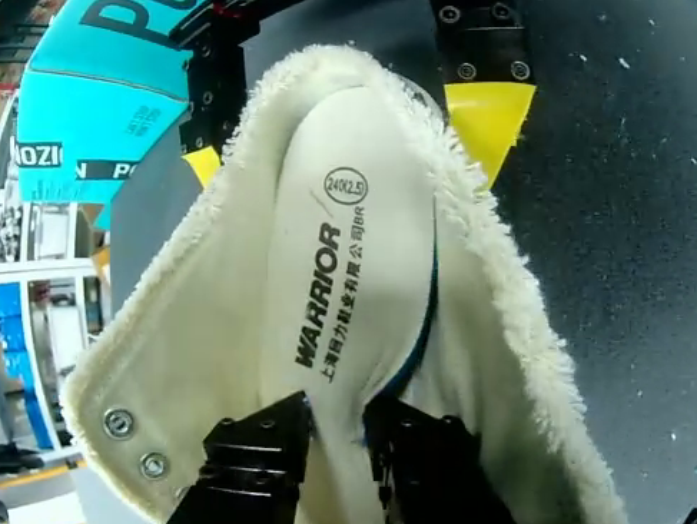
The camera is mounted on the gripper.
Query: the depth at the spot at 344,29? Measure in inches.
Result: 4.8
Query: How far off is the spot at 159,212 from the spot at 344,29? Measure in inches.
Result: 8.2
Query: Measure the spot at 216,183 to the spot at 281,179, straight line. Measure in inches.
Result: 0.9
Query: What distance separates the spot at 566,209 from the spot at 375,198? Measure in inches.
Result: 2.5
